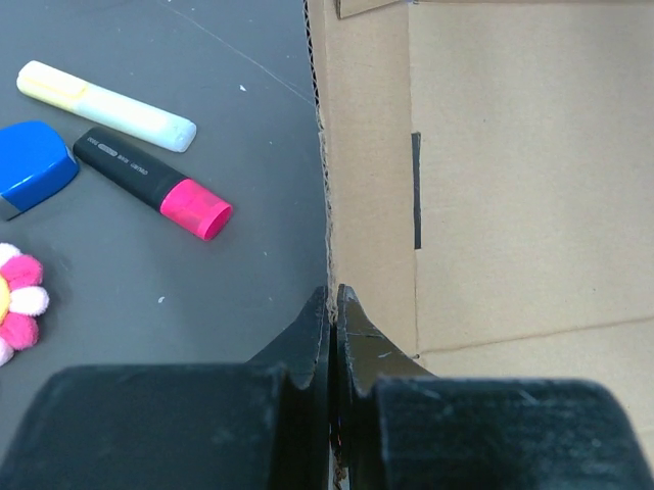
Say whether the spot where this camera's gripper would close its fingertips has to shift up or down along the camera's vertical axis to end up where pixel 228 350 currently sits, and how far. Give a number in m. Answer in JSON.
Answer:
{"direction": "down", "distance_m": 0.037}

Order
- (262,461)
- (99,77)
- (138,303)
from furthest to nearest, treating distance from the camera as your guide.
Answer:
1. (99,77)
2. (138,303)
3. (262,461)

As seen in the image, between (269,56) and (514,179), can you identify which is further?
(269,56)

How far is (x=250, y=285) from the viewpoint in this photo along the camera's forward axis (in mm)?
228

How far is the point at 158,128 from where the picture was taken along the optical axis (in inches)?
9.88

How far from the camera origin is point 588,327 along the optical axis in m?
0.212

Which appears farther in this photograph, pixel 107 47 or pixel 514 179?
pixel 107 47

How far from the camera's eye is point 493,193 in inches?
8.07

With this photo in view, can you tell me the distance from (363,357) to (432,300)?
0.131 m

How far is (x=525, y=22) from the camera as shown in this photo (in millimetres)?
198

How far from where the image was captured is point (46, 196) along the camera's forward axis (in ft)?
0.768

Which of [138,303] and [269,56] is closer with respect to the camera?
[138,303]

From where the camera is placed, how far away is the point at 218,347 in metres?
0.213

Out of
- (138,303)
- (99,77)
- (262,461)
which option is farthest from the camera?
(99,77)

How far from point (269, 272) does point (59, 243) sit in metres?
0.121

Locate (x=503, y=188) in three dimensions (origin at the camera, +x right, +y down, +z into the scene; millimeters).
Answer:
(88, -30, 205)

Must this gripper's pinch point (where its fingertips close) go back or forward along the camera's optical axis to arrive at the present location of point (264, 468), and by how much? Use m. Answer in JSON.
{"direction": "back", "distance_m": 0.117}

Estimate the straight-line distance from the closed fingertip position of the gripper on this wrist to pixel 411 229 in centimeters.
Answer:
7.0

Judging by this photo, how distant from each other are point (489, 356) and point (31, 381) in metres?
0.234

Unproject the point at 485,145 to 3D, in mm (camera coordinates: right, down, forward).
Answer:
(78, -51, 202)

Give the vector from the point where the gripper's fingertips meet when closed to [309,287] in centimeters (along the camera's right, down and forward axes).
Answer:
(-1.4, 0.5, 8.2)

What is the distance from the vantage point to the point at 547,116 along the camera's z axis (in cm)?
20.3

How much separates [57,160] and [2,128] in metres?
0.065

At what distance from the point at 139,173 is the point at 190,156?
0.036 metres

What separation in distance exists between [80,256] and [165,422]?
0.234 m

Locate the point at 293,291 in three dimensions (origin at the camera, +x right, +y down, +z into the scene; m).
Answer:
(-0.022, 0.026, 0.229)

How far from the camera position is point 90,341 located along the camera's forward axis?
0.208 metres
